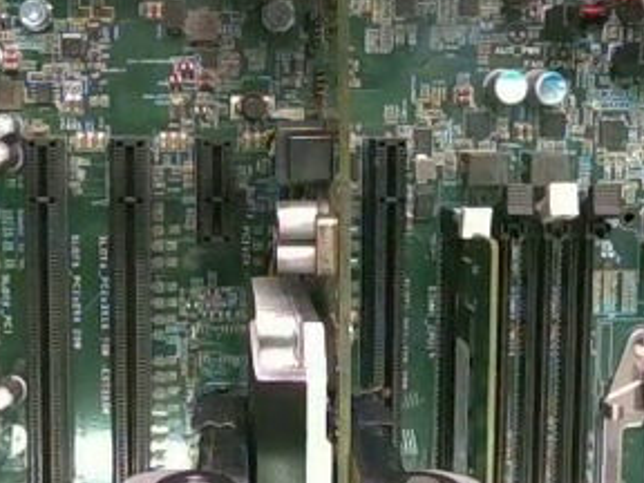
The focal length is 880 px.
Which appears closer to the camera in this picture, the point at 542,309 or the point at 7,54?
the point at 7,54

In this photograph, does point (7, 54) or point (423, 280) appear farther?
point (423, 280)

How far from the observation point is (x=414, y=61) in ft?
0.707

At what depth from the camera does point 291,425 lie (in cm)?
13.5

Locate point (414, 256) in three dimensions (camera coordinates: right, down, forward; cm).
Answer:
(2.2, 0.3, 22.3)

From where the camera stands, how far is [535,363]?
8.99 inches

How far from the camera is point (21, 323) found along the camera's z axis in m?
0.211

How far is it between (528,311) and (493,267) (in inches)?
1.45

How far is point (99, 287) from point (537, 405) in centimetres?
11.3

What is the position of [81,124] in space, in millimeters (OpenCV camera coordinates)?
(-58, -28, 207)

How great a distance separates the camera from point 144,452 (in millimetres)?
220

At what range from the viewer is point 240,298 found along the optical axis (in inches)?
8.60

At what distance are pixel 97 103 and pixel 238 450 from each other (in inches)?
4.08

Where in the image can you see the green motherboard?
(108,52)

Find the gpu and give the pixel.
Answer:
(285, 356)

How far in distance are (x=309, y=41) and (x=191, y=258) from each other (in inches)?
2.36

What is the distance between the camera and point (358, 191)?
0.216m

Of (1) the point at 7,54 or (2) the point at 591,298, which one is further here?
(2) the point at 591,298

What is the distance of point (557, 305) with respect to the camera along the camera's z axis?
227 millimetres
